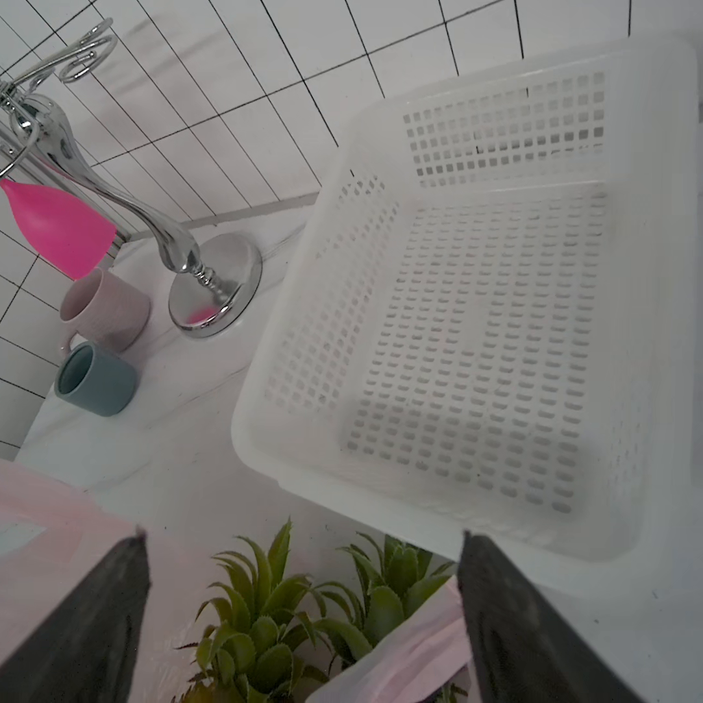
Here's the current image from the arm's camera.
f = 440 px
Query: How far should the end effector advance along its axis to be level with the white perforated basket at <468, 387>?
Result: 0.230 m
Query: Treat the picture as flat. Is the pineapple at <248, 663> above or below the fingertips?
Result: below
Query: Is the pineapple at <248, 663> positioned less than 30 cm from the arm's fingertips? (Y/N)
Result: Y
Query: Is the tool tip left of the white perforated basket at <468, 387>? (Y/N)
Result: Y
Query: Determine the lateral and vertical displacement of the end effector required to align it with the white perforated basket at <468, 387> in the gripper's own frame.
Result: right 0.134 m; down 0.120 m
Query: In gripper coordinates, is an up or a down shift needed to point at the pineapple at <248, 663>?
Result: down
